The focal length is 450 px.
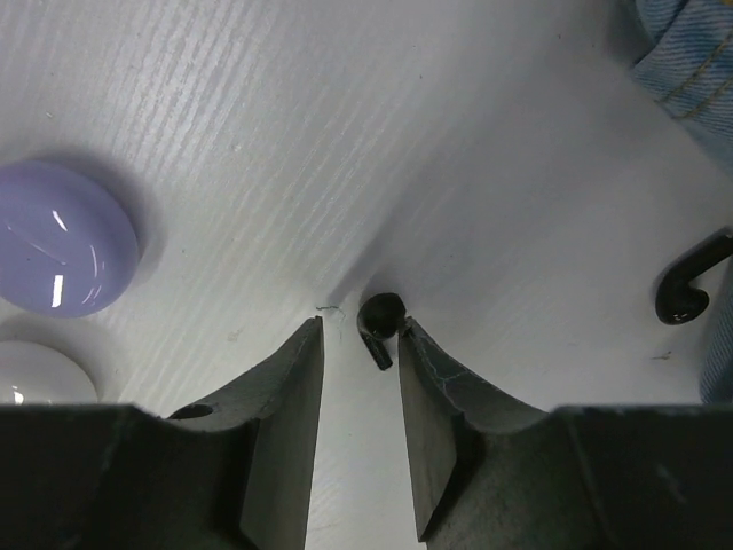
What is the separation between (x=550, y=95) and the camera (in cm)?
12.2

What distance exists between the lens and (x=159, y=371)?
6.82 inches

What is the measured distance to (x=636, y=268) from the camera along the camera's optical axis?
147 millimetres

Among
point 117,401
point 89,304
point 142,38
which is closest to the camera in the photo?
point 142,38

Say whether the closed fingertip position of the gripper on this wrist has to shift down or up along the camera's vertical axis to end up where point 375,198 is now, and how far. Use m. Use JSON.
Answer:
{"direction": "up", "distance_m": 0.041}

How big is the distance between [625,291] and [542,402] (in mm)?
55

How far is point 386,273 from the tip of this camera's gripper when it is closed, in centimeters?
2.0

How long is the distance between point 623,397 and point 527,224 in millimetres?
89

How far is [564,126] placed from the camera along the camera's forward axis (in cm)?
12.6

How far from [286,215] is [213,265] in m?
0.032

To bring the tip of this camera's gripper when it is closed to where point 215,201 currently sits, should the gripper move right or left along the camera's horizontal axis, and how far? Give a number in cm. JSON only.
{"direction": "left", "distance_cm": 4.5}

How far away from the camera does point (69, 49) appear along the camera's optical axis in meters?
0.119

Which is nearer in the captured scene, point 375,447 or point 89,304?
point 89,304

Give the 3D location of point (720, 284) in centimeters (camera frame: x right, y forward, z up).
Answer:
(11.7, 14.6, -0.3)

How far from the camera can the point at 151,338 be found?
0.543 ft

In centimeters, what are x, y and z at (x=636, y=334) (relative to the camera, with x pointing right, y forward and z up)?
(9.7, 16.0, -2.1)

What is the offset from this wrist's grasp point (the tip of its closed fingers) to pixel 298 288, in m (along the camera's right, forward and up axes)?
(-0.021, 0.004, 0.013)

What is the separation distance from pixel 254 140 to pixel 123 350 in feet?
0.322

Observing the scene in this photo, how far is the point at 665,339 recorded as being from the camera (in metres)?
0.161

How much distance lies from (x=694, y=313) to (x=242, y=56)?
0.525ft

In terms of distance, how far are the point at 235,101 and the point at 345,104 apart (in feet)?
0.101

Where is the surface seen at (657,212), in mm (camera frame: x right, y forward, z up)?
(91, 137, 20)

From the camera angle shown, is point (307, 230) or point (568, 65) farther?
point (307, 230)

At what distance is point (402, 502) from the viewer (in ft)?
0.687

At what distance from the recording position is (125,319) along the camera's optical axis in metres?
0.161

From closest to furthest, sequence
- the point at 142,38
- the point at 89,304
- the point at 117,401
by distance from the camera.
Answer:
the point at 142,38, the point at 89,304, the point at 117,401
